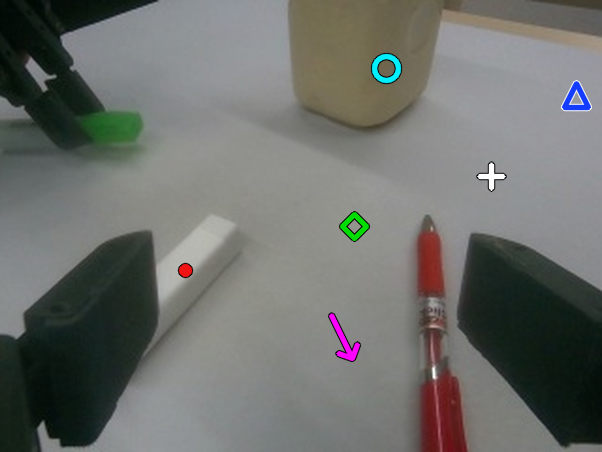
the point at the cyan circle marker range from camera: 0.263 meters.
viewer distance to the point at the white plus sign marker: 0.259 meters.
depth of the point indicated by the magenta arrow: 0.175 meters.
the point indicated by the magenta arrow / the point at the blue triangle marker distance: 0.287 meters.
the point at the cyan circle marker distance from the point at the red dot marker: 0.179 meters.
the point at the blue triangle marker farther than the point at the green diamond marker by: 0.096 meters.
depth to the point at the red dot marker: 0.184 meters.
